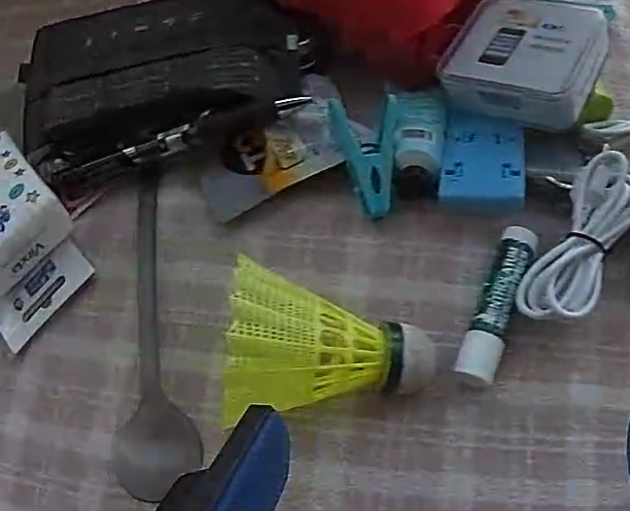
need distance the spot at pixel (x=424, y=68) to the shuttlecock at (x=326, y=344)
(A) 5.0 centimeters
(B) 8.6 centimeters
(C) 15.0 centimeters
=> (C)
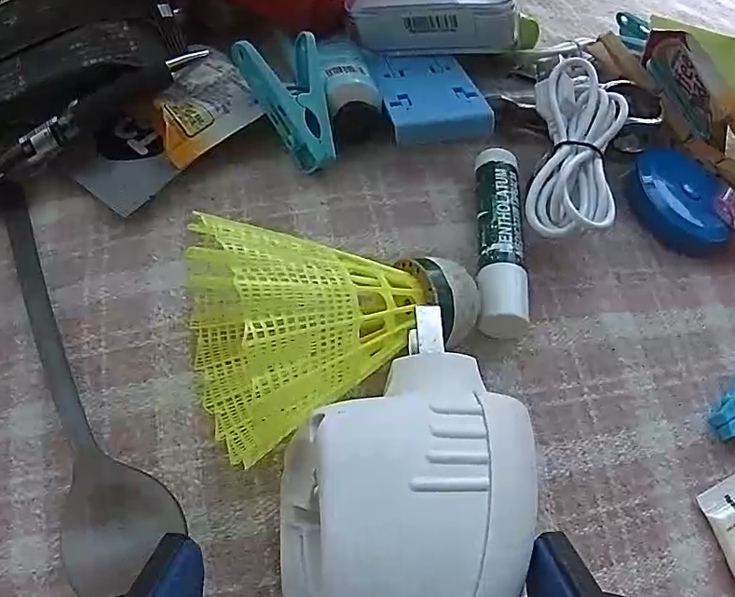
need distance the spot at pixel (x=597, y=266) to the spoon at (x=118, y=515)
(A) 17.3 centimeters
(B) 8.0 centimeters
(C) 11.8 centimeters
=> (A)
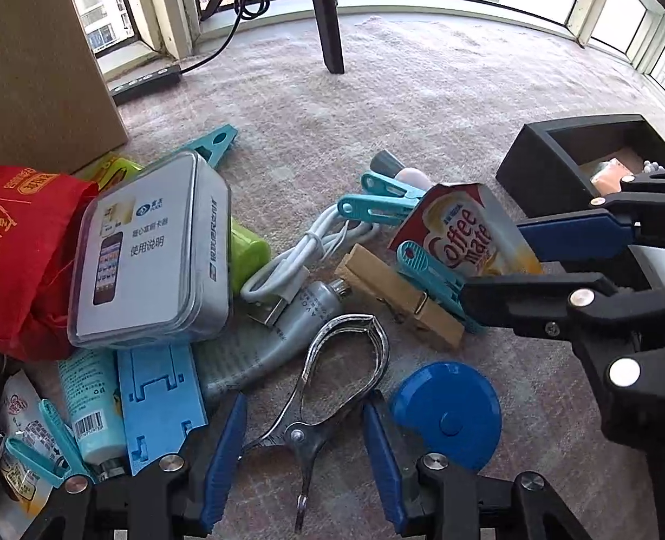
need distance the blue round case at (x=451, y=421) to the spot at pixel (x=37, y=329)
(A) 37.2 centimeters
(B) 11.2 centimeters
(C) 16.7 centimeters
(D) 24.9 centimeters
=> (C)
